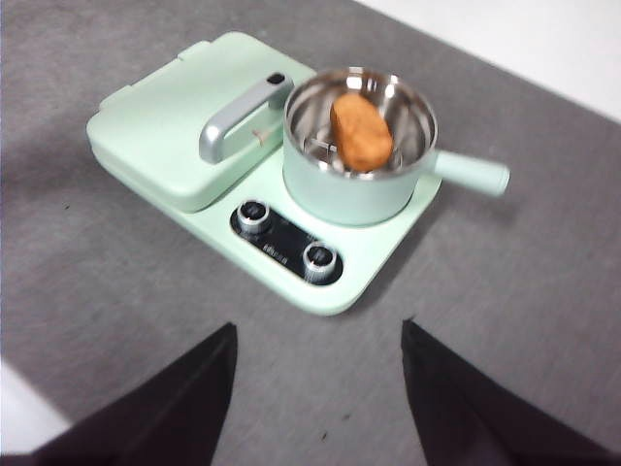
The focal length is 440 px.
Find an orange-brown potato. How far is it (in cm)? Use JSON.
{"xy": [361, 132], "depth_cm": 43.5}
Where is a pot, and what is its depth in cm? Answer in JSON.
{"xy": [357, 180], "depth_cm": 40.4}
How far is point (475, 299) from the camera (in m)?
0.496
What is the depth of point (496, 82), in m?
0.714
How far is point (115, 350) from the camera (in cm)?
43.3
